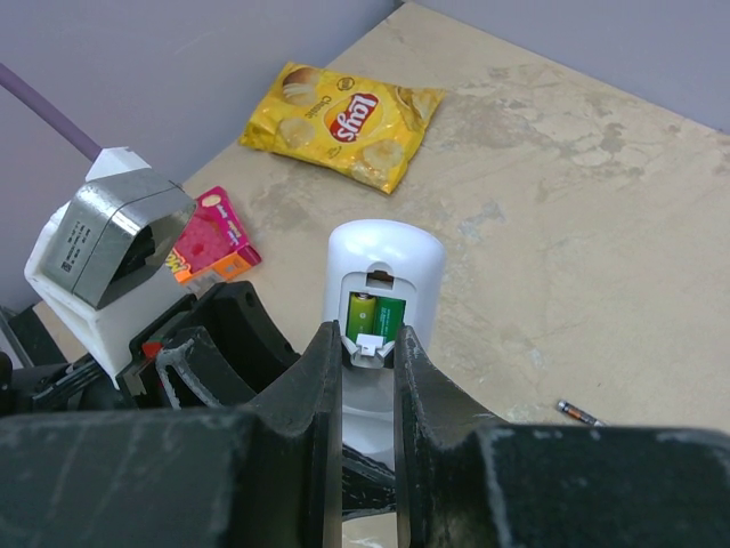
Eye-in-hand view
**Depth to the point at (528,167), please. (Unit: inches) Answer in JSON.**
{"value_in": 20.9}

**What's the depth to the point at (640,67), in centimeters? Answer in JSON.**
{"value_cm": 53.2}

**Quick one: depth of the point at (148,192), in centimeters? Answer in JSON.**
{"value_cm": 15.8}

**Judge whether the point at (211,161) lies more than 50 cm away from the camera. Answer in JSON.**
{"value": true}

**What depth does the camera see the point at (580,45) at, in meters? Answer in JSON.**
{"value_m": 0.566}

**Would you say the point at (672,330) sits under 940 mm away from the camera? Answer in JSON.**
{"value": true}

